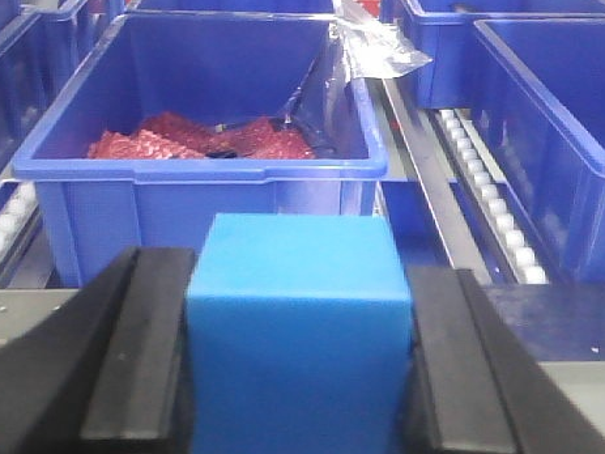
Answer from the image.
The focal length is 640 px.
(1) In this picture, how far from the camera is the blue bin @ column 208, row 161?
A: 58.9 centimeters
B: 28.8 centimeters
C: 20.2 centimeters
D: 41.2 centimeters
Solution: A
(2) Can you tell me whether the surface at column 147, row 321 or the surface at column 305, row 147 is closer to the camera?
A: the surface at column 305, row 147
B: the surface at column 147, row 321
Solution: B
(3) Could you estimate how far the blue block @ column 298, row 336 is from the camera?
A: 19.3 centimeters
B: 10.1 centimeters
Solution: B
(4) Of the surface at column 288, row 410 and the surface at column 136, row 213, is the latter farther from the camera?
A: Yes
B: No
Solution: A
